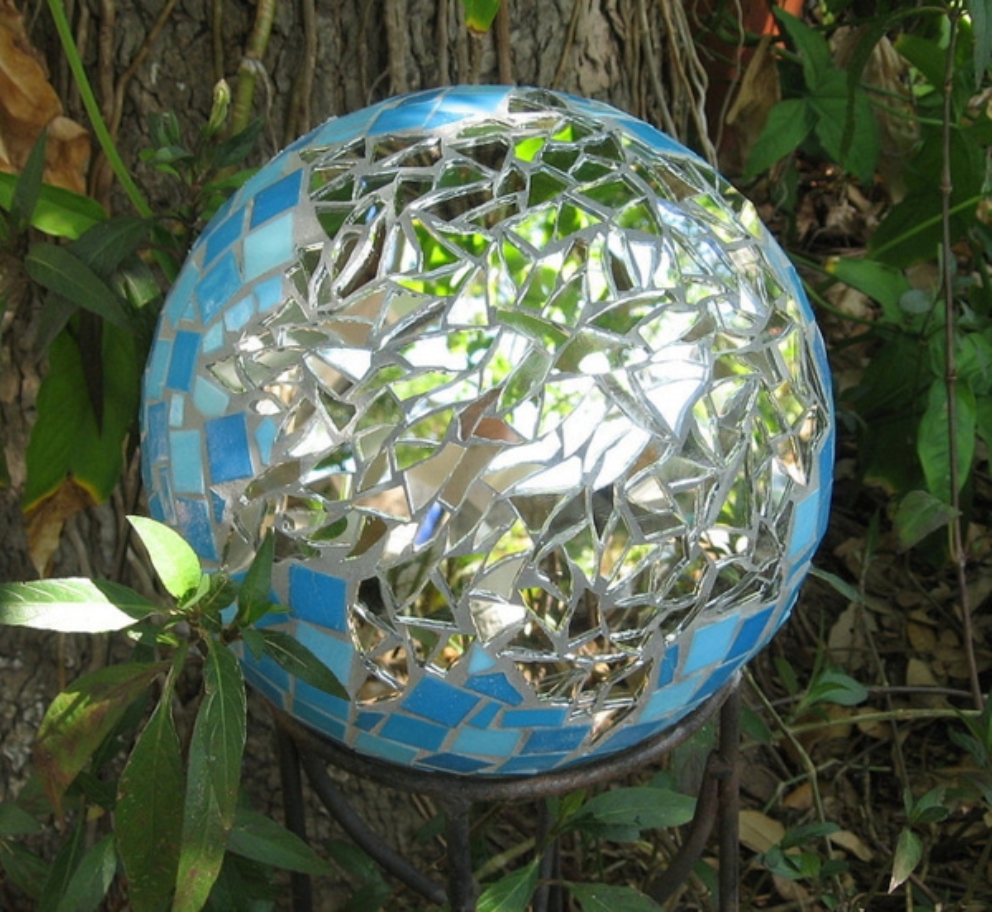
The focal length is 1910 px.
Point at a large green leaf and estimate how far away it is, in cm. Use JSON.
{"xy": [151, 810], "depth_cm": 64.2}
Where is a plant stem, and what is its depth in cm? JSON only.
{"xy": [951, 375], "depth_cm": 99.4}
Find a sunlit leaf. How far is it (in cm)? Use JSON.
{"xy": [86, 721], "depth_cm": 64.5}
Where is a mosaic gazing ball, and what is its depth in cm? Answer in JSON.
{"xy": [495, 425], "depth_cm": 60.5}
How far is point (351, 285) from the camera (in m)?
0.632
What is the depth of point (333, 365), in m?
0.618
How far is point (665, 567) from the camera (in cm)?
62.6
